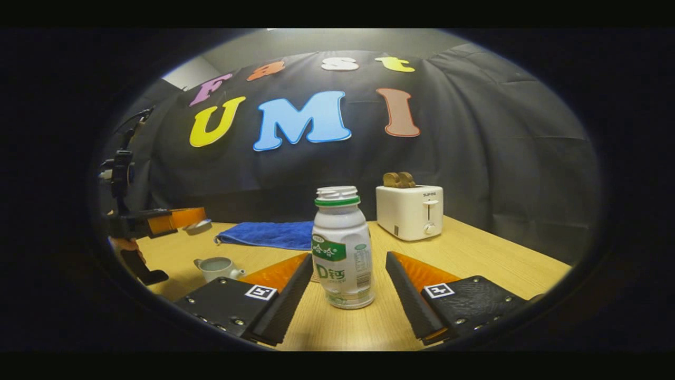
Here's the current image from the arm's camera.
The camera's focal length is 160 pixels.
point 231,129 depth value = 469 millimetres
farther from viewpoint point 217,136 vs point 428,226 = point 217,136
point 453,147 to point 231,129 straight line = 903 millimetres
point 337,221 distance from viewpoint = 143 millimetres
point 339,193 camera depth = 145 millimetres
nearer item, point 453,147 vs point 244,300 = point 244,300
